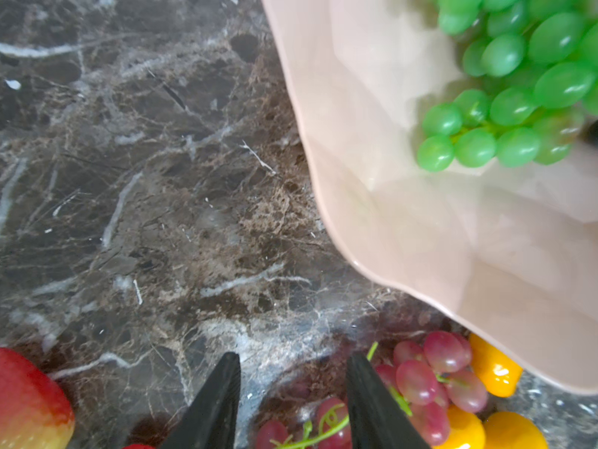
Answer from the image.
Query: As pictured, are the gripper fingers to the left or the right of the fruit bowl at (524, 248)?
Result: left
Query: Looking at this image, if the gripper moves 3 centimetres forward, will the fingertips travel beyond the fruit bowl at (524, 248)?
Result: no
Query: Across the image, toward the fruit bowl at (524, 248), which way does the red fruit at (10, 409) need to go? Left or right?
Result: right
